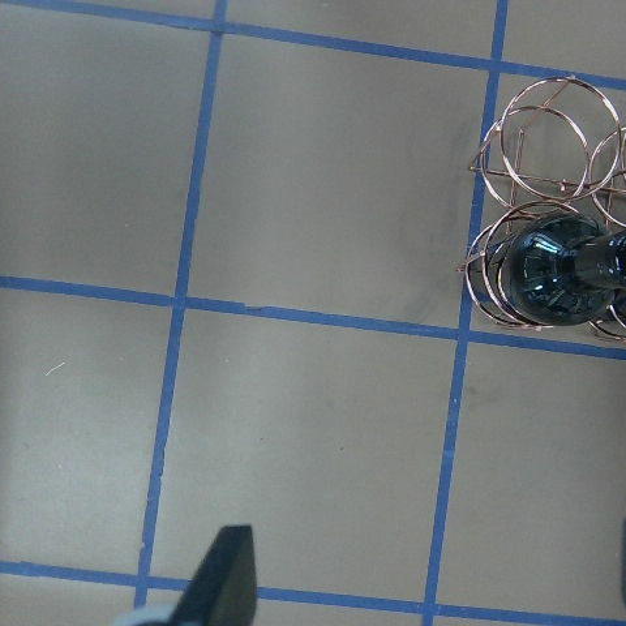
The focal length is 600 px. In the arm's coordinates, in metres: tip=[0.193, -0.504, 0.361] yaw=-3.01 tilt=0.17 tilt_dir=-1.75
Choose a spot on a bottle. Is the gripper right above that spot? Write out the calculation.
Bottle: pixel (564, 266)
Where the gripper would land: (383, 408)
Gap right in the picture ≈ 0.097 m
Gap up in the picture ≈ 0.096 m
Picture right, in the arm's axes = (cos(yaw), sin(yaw)) = (cos(-3.01), sin(-3.01)) = (-0.991, -0.131)
Picture up, in the arm's axes = (-sin(yaw), cos(yaw)) = (0.131, -0.991)
Move = gap right × picture right + gap up × picture up = 0.097 × (-0.991, -0.131) + 0.096 × (0.131, -0.991) = (-0.084, -0.108) m
Target = tip + move = (0.193, -0.504) + (-0.084, -0.108) = (0.109, -0.612) m
Length of the move = √((-0.084)² + (-0.108)²) = 0.137 m
Lined up (within 0.02 m)? 0.137 ≥ 0.02, so no
